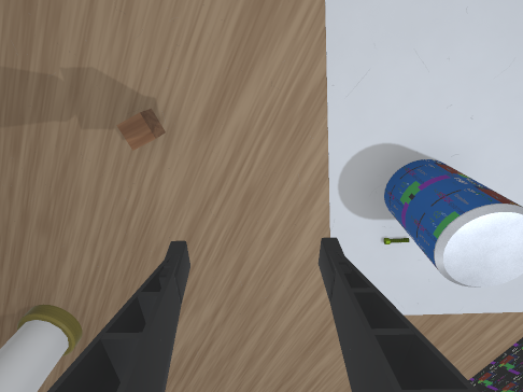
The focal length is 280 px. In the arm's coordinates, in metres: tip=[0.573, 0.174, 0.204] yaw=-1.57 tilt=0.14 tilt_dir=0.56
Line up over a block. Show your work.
Block: at (141, 128)
Spot straight below the gripper: (263, 145)
Offset right in the picture ≈ -0.119 m
Offset up in the picture ≈ 0.026 m
Picture right, in the arm's axes = (cos(yaw), sin(yaw)) = (cos(-1.57), sin(-1.57)) = (0.001, -1.000)
Picture up, in the arm's axes = (-sin(yaw), cos(yaw)) = (1.000, 0.001)
Move = offset right · picture right + offset up · picture up = -0.119 · (0.001, -1.000) + 0.026 · (1.000, 0.001) = (0.026, 0.119) m
New position = tip + move = (0.573, 0.174) + (0.026, 0.119) = (0.599, 0.293) m
Length of the move = √(0.026² + 0.119²) = 0.122 m
Lined up before moving (within 0.02 m)? 0.122 ≥ 0.02, so no
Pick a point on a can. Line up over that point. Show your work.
Can: at (464, 224)
Spot straight below the gripper: (263, 145)
Offset right in the picture ≈ 0.145 m
Offset up in the picture ≈ -0.029 m
Picture right, in the arm's axes = (cos(yaw), sin(yaw)) = (cos(-1.57), sin(-1.57)) = (0.001, -1.000)
Picture up, in the arm's axes = (-sin(yaw), cos(yaw)) = (1.000, 0.001)
Move = offset right · picture right + offset up · picture up = 0.145 · (0.001, -1.000) + (-0.029) · (1.000, 0.001) = (-0.029, -0.145) m
New position = tip + move = (0.573, 0.174) + (-0.029, -0.145) = (0.544, 0.029) m
Length of the move = √((-0.029)² + (-0.145)²) = 0.148 m
Lined up before moving (within 0.02 m)? 0.148 ≥ 0.02, so no
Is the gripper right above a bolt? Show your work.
Bolt: at (395, 240)
Spot straight below the gripper: (263, 145)
Offset right in the picture ≈ 0.154 m
Offset up in the picture ≈ -0.114 m
Picture right, in the arm's axes = (cos(yaw), sin(yaw)) = (cos(-1.57), sin(-1.57)) = (0.001, -1.000)
Picture up, in the arm's axes = (-sin(yaw), cos(yaw)) = (1.000, 0.001)
Move = offset right · picture right + offset up · picture up = 0.154 · (0.001, -1.000) + (-0.114) · (1.000, 0.001) = (-0.114, -0.154) m
New position = tip + move = (0.573, 0.174) + (-0.114, -0.154) = (0.459, 0.020) m
Length of the move = √((-0.114)² + (-0.154)²) = 0.192 m
Lined up (within 0.02 m)? 0.192 ≥ 0.02, so no
